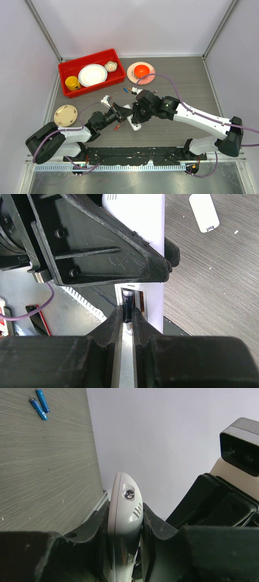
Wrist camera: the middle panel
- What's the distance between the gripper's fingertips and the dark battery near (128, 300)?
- The gap is 1.6 centimetres.
